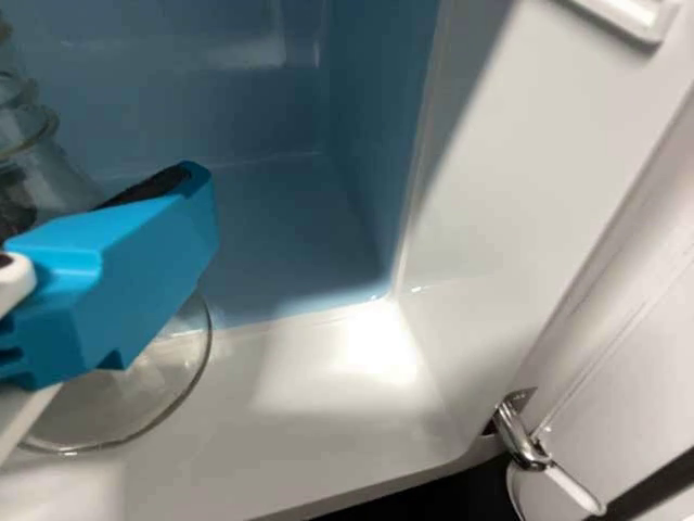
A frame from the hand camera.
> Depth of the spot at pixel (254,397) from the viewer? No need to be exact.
About 8 in
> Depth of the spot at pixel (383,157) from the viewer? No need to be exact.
About 9 in
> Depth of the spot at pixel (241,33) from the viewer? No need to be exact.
About 10 in
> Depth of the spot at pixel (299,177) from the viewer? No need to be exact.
About 11 in
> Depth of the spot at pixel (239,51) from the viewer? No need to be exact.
About 10 in
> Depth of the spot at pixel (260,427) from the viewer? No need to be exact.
About 7 in
